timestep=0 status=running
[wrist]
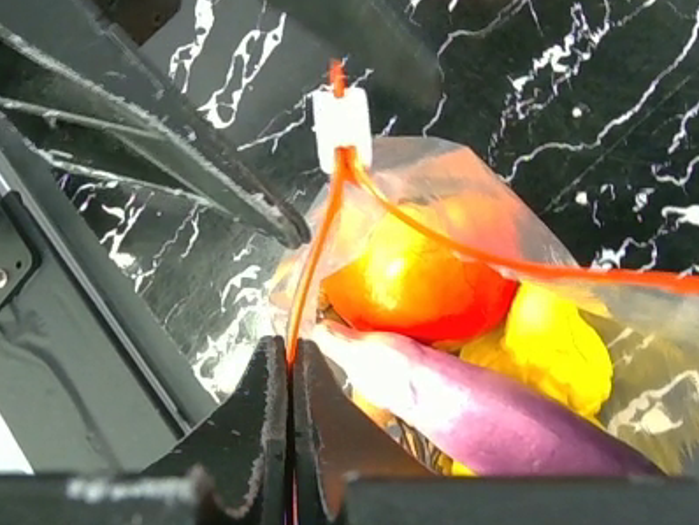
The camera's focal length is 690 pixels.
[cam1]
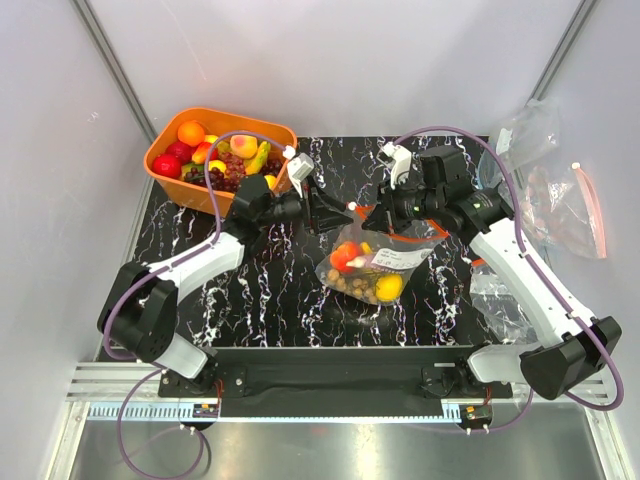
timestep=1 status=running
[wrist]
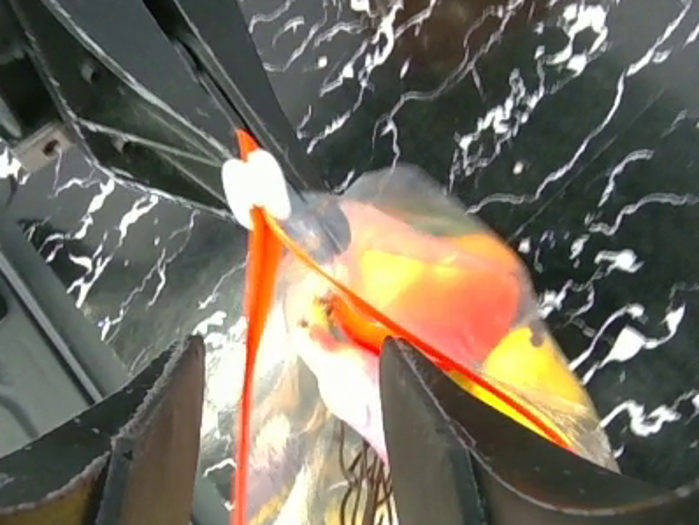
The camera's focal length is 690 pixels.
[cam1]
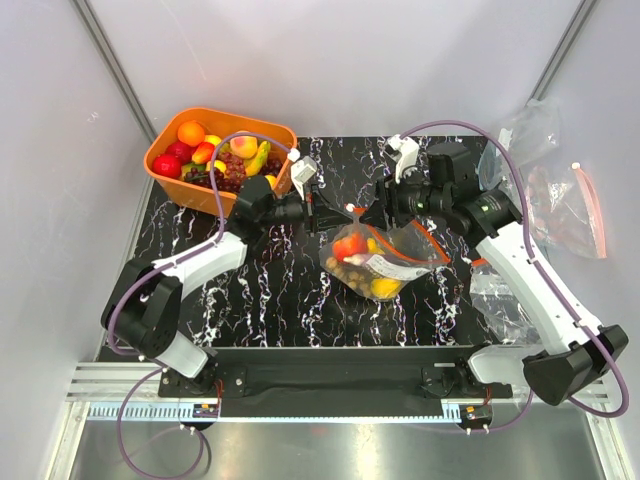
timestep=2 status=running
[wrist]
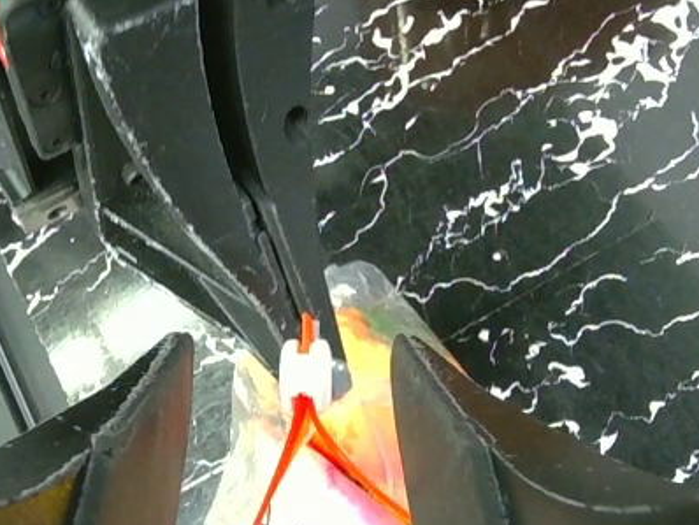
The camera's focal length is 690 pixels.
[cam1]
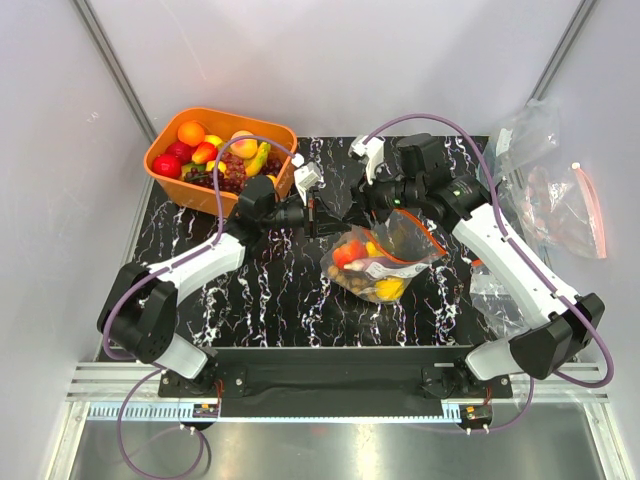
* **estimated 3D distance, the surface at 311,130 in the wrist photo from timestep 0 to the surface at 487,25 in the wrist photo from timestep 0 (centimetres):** 13
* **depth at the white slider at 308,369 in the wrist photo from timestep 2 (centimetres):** 18
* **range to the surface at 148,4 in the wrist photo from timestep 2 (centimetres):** 11
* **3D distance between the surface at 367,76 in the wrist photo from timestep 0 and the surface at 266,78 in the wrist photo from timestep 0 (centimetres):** 7
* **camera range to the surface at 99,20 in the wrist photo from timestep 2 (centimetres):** 11
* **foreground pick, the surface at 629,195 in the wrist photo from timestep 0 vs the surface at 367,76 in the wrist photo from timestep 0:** surface at 629,195 in the wrist photo from timestep 0
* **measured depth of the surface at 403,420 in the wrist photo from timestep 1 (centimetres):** 12
